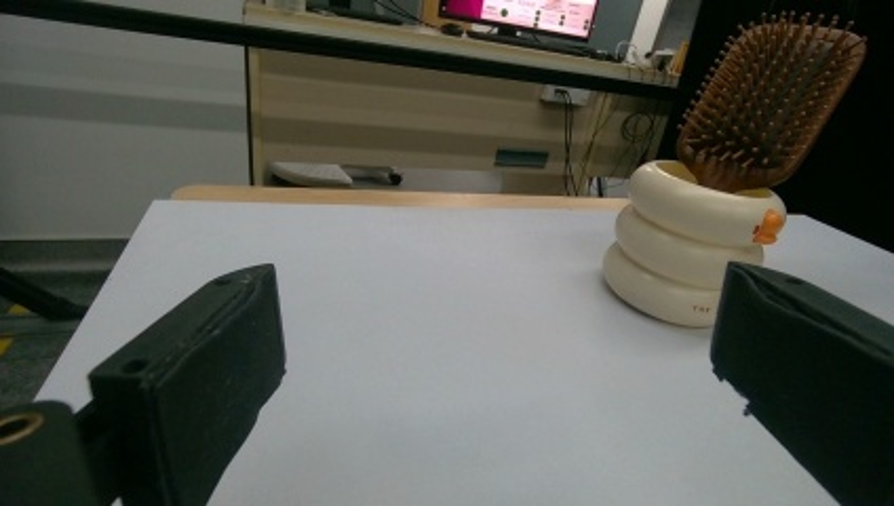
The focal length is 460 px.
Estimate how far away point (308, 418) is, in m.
0.206
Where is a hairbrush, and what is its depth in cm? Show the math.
Position in the image: (768, 98)
Edge pixels: (714, 67), (818, 130)
Apparent span = sqrt((818 - 714)^2 + (130 - 67)^2) = 122 px
Physical span ≈ 8.4 cm
Distance = focal length * physical span / apparent span = 460 * 8.4 / 122 = 31.7 cm
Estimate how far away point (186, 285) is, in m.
0.280
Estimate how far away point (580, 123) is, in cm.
164.9
